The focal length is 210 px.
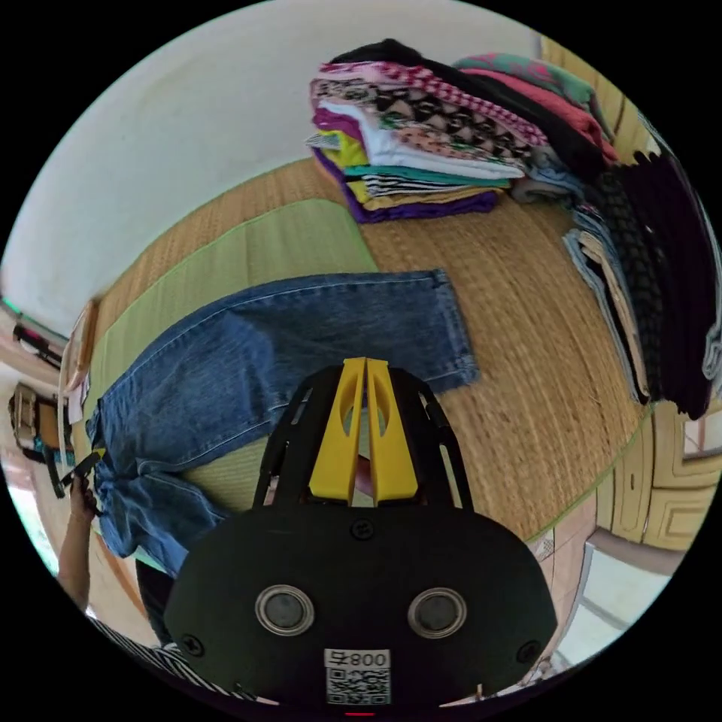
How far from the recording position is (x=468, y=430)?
0.848 feet

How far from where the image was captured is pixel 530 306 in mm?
293

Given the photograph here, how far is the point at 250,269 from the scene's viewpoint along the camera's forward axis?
36.6 centimetres

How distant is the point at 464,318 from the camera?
0.300 metres

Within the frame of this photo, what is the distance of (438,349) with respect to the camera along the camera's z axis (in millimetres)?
287

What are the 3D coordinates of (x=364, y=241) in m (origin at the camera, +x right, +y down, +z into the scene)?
(0.002, -0.243, 0.358)

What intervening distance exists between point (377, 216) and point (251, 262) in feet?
0.907

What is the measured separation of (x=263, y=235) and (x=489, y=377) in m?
0.532

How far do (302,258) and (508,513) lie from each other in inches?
21.56

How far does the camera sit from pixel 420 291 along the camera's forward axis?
31.1 centimetres

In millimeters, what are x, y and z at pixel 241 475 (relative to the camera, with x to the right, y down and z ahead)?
(-188, 165, 267)

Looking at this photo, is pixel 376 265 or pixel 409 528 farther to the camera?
pixel 376 265

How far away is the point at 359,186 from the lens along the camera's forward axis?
11.93 inches

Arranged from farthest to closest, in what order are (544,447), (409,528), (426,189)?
(426,189), (544,447), (409,528)

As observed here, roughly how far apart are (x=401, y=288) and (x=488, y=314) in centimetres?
14.9

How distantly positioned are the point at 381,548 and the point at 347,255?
39.9 cm

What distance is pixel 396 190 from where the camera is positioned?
0.294 metres

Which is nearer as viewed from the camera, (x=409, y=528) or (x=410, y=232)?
(x=409, y=528)

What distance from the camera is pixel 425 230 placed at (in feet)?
1.161

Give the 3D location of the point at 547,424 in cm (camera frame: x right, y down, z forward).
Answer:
(28.5, 8.7, 24.3)

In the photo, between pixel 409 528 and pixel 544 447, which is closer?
pixel 409 528

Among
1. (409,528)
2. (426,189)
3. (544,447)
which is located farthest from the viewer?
(426,189)

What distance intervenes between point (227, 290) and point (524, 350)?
56.1 centimetres
